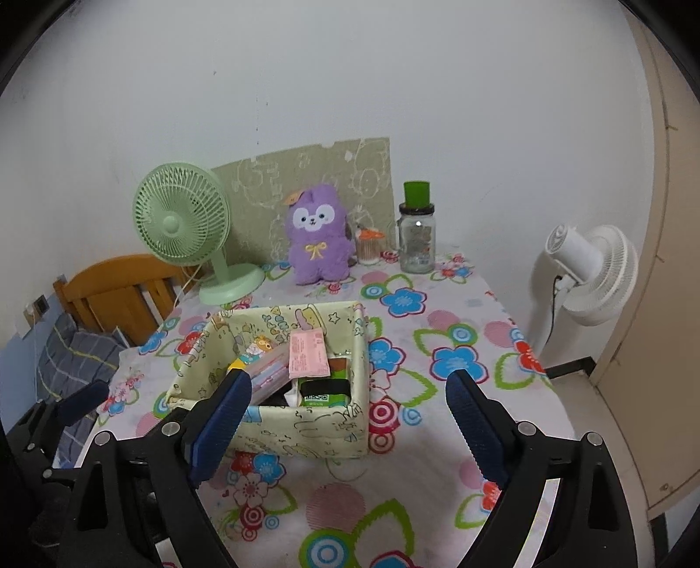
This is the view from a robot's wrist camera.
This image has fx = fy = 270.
(1) Please tell me the depth of pixel (339, 439) as seen from the camera. Measure in cm. Digits only.
Solution: 21.4
(2) How far off is pixel (276, 442) from whoever took this picture, in cm? Digits only.
Solution: 22.6
(3) Pixel (208, 473) is how far from the camera, in cm? Digits only.
Solution: 6.1
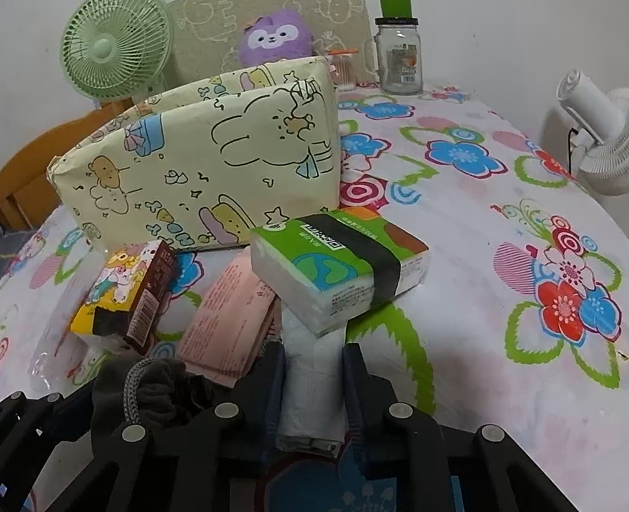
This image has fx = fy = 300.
(4) Please tell me the depth of pixel (434, 93) as seen from the camera. Measure in cm. Digits only.
Solution: 45.0
(5) How far off is pixel (501, 59) from whoever took this picture, in cm? Digits only.
Solution: 47.6
(6) Pixel (217, 174) is how far from the camera, in cm? Digits only.
Solution: 15.5
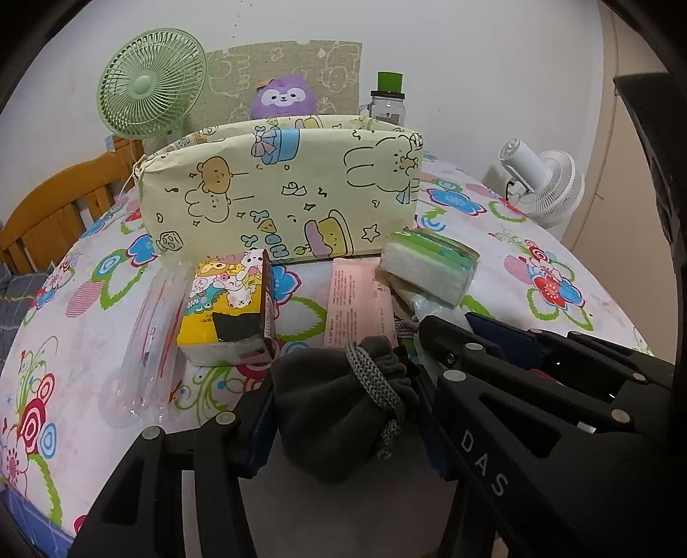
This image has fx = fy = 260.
(7) Please tell me the depth of pixel (369, 193) as seen from the camera. Measure in cm. Digits only.
Solution: 16.4
(8) How far off is pixel (411, 518) from whoever took this picture, in cm? Digits only.
Solution: 7.9
(9) Pixel (231, 122) is how far from the camera, in cm? Digits only.
Solution: 48.3
